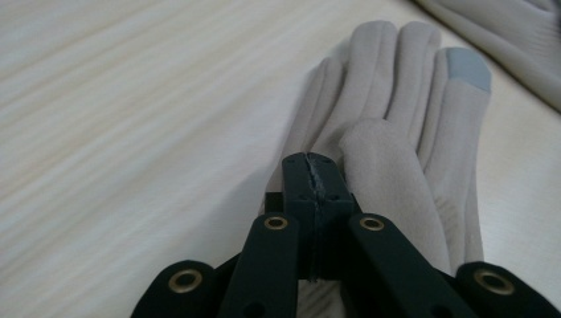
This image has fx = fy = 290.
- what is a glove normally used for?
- It's worn on the hand to keep it warm or protected.
- What's the distance to the spot at pixel (266, 172) from the camera position, in inches? Answer in a sentence.
- I'd say 4.8 inches.
- Check whether the distance from the camera to the glove at (397, 100) is below 2 inches.
- No
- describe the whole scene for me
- A black gripper with its jaws together is over a beige glove lying on a pale, wood-grain surface. Part of another beige fabric item is visible in the top right corner.
- which of the spot at pixel (184, 66) and the spot at pixel (416, 17) does the camera see from farther away
Answer in a sentence.
- The more distant is the spot at pixel (416, 17).
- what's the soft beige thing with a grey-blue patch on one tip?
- It's a fabric glove.
- What distance is the spot at pixel (402, 78) from the camera at, in inches? Tell me briefly.
- Roughly 4.8 inches.
